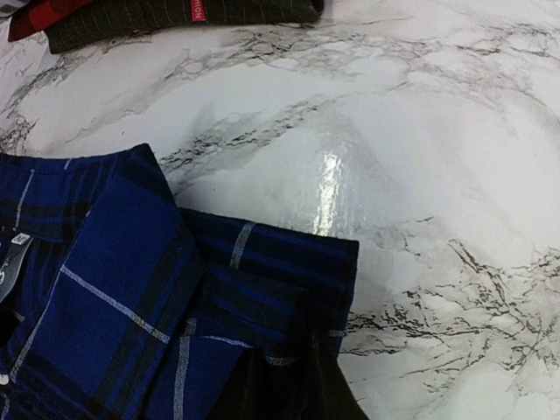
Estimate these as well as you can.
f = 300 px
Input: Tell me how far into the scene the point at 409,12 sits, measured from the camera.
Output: Its depth is about 0.139 m.
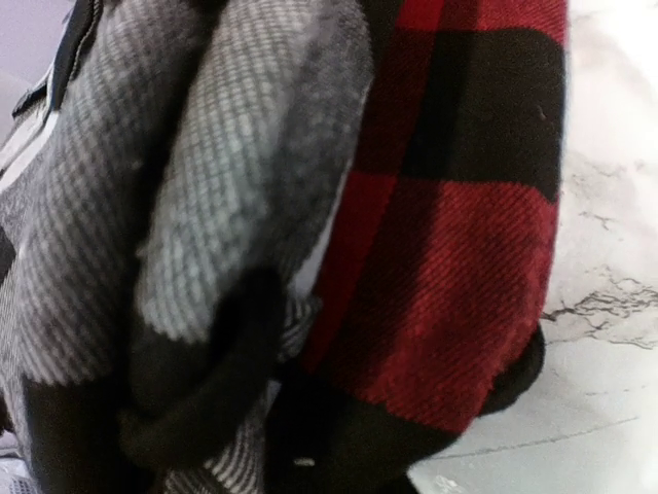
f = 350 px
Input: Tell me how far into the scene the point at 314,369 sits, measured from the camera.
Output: Its depth is about 0.069 m.
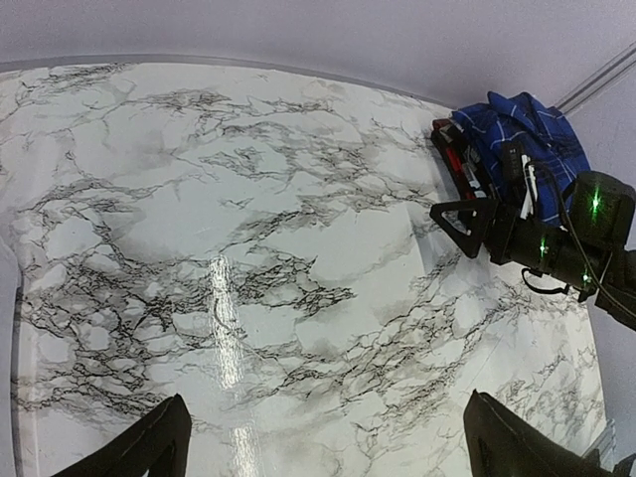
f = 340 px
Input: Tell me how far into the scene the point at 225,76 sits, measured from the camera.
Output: Its depth is about 0.389 m.
